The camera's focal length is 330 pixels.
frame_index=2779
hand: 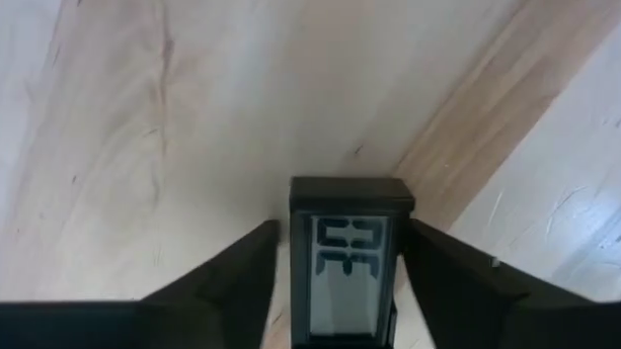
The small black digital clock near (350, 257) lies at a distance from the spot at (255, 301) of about 28 millimeters.
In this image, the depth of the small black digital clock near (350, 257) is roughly 92 millimeters.
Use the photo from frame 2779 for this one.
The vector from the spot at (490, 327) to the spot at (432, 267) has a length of 23 millimeters.
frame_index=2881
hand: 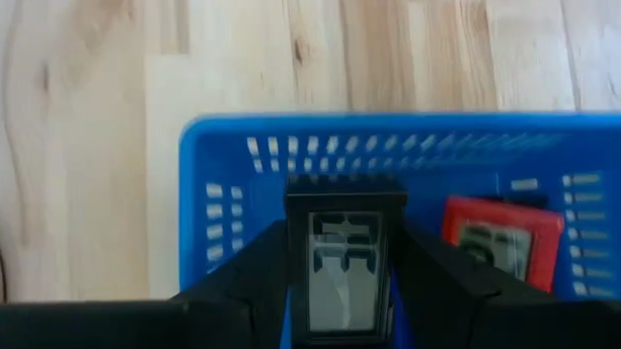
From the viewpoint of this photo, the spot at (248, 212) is 147 millimeters away.
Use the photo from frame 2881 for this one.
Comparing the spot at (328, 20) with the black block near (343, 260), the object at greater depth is the spot at (328, 20).
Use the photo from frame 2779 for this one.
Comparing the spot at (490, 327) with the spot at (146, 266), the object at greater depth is the spot at (146, 266).
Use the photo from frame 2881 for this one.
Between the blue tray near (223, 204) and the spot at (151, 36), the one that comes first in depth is the blue tray near (223, 204).
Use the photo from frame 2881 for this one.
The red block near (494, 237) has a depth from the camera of 110 millimeters.
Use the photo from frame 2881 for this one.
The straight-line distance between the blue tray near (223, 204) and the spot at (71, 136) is 89 millimeters.
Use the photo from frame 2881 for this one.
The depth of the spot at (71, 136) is 151 millimeters.
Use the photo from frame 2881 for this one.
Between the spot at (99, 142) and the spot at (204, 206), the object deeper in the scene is the spot at (99, 142).
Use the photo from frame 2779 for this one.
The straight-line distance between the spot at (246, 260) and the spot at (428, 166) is 62 millimeters.
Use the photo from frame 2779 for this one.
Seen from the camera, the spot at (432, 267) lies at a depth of 84 millimeters.
